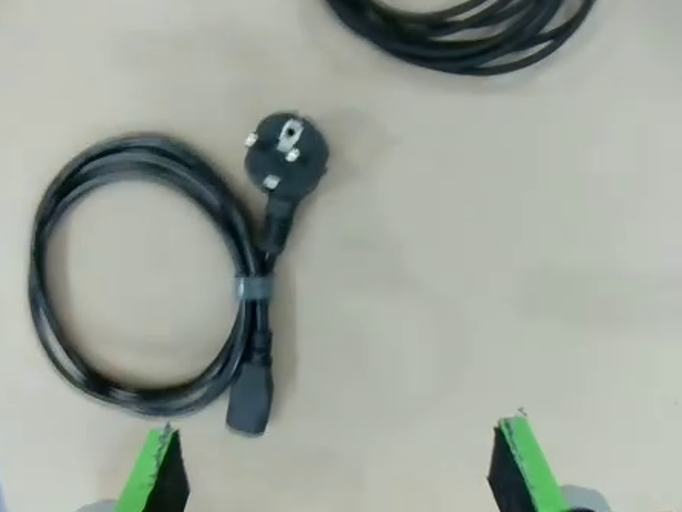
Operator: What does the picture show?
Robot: It shows a neatly tied black power cord and part of a second black cable coil on a pale surface, with gripper fingers at the bottom edge.
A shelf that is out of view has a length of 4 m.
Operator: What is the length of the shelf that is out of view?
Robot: 4 m
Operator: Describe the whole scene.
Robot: A black power cord is coiled and tied on a plain pale surface, with its round plug and its connector at the other end both showing. Part of another black cable coil is visible at the top edge. Two green and black gripper fingers reach in from the bottom.
Operator: I want to know how far pixel 431,97 is from the camera. In centimetres, please. Digits only.
Robot: 25.5
Operator: Pixel 121,19 is how far from the camera (centimetres)? Digits only.
Robot: 27.7
Operator: Camera distance of pixel 626,480 (centimetres)? Digits only.
Robot: 26.3
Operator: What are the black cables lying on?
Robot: A plain pale surface
